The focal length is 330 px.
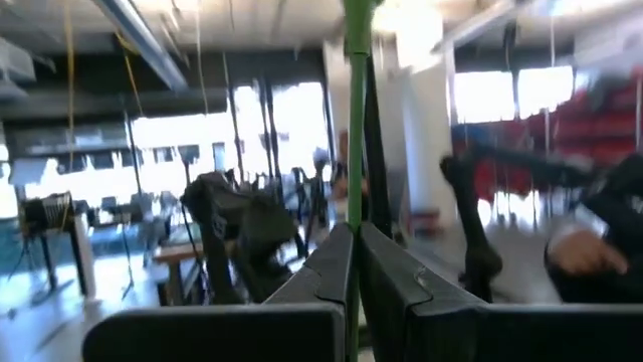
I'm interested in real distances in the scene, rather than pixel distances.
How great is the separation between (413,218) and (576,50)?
9.137ft

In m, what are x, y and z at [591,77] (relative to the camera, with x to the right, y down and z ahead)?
(3.091, -1.231, 3.735)

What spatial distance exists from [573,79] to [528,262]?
2307 mm

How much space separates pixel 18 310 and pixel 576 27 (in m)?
6.73

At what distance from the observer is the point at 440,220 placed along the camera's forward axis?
4.30 m

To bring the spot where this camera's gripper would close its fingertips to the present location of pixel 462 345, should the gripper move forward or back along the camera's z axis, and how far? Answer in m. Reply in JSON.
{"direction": "back", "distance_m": 0.070}

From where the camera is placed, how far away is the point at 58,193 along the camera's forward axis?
10.759ft

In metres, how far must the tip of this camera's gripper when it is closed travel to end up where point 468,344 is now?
0.07

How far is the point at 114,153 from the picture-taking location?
378.0cm

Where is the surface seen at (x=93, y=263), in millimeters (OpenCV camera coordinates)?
(-2369, 819, 3305)

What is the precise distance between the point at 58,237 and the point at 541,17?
616.4 cm

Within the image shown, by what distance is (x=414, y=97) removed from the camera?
13.964ft

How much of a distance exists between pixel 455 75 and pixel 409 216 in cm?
190.6

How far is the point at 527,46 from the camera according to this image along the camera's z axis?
413.9 cm

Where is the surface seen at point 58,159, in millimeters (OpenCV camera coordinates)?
(-3017, -280, 3650)

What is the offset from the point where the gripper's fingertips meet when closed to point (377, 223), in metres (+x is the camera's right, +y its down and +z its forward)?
(0.105, 0.068, 0.605)

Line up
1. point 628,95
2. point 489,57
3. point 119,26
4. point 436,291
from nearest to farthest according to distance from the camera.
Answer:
point 436,291
point 119,26
point 628,95
point 489,57

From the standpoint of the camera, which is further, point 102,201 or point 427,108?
point 427,108

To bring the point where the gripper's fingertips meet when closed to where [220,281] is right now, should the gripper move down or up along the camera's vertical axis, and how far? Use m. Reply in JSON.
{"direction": "down", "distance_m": 0.172}

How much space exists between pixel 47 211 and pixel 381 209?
3833 mm

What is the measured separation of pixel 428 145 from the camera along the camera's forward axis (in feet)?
14.05

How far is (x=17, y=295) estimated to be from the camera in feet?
11.39

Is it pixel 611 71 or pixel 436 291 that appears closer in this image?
pixel 436 291

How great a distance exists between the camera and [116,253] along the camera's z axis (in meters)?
3.58

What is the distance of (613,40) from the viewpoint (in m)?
3.57

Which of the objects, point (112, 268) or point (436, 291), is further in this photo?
point (112, 268)

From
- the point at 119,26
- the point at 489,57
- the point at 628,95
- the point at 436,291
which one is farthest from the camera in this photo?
the point at 489,57
